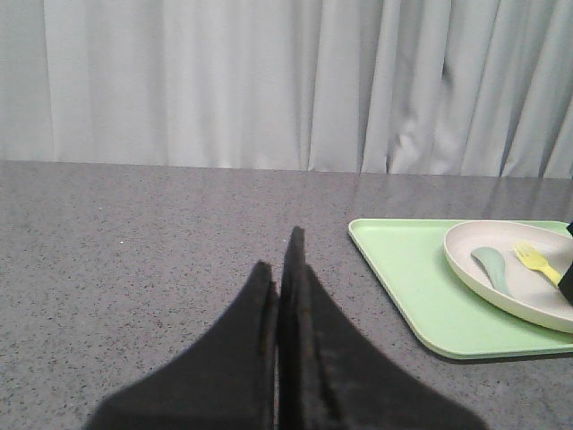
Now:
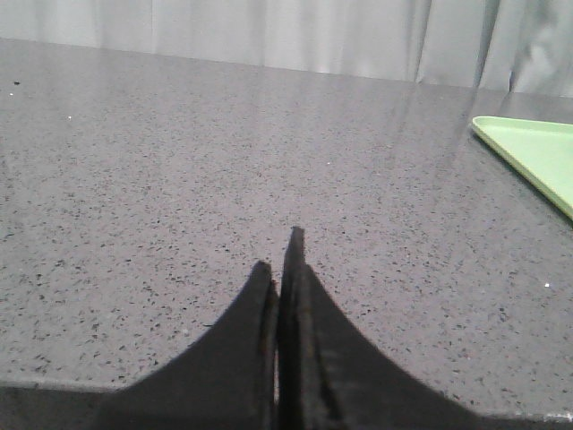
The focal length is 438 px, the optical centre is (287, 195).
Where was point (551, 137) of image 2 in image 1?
[413, 232]
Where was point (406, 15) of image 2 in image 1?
[293, 116]
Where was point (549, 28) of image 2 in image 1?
[412, 120]
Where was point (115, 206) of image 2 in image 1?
[22, 389]
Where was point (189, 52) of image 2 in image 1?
[92, 156]
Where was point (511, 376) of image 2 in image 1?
out of view
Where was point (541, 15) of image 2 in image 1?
[405, 110]
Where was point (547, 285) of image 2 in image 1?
hidden
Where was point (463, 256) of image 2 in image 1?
hidden
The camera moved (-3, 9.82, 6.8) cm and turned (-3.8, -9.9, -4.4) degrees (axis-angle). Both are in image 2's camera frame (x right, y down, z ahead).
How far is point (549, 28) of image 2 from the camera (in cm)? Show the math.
Same point in image 1: (412, 120)
Lens distortion: small
Without the rotation = (412, 120) rotated by (3.8, 9.9, 4.4) degrees = (509, 97)
Shift in y = 97 - 28 = 69 px
Pixels from centre = 97 - 195 = -98 px
Depth = (focal length × move down - pixels from centre × move ahead) / shift = (438 × 9.82 - (-98) × 6.8) / 69 = (4301.16 - (-666.4)) / 69 = 4967.56 / 69 = 72.0 cm
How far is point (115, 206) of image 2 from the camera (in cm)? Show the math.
Same point in image 1: (22, 389)
Lens distortion: small
Without the rotation = (22, 389) rotated by (3.8, 9.9, 4.4) degrees = (110, 325)
Shift in y = 325 - 206 = 119 px
Pixels from centre = 325 - 195 = 130 px
Depth = (focal length × move down - pixels from centre × move ahead) / shift = (438 × 9.82 - 130 × 6.8) / 119 = (4301.16 - 884) / 119 = 3417.16 / 119 = 28.7 cm
